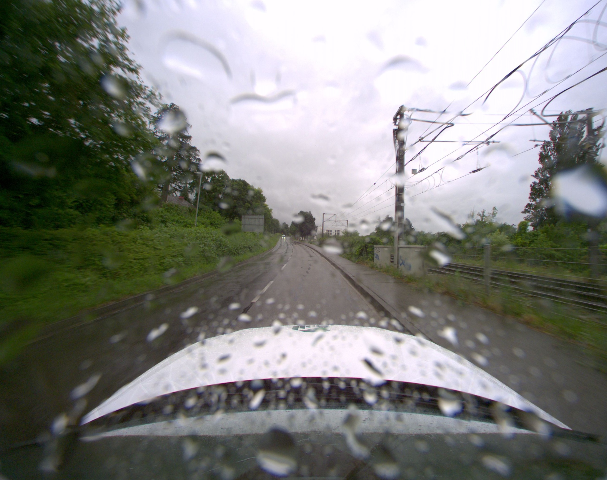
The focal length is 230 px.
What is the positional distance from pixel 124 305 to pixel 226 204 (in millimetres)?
42221

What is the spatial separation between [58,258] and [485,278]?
10.8 metres

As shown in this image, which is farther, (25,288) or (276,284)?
(276,284)

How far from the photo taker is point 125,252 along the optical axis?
27.3 feet

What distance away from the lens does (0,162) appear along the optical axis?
15.7ft

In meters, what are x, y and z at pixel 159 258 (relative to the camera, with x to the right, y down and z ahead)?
(-5.78, 0.77, 8.83)

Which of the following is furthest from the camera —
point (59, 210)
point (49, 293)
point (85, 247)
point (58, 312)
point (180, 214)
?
point (180, 214)

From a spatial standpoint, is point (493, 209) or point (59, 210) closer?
point (59, 210)

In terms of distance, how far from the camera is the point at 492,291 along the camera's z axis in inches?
181

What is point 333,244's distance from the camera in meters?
29.4

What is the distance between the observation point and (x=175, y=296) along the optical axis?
21.6 ft

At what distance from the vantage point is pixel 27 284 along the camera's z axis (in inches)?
195

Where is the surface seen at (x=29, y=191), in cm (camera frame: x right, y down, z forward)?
(-663, -111, 542)

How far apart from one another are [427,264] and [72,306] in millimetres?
9074

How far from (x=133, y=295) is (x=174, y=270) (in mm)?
2485

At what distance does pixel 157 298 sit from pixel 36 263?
280 centimetres

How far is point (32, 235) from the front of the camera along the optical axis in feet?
21.0

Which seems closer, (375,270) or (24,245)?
(24,245)

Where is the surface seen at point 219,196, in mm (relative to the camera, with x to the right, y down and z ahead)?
(-17710, -8429, 45607)

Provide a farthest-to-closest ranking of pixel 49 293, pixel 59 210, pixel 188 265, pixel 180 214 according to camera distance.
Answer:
pixel 180 214 → pixel 188 265 → pixel 59 210 → pixel 49 293

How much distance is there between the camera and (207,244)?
1315cm

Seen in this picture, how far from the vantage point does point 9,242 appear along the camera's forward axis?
5709 mm

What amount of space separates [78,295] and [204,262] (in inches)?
244
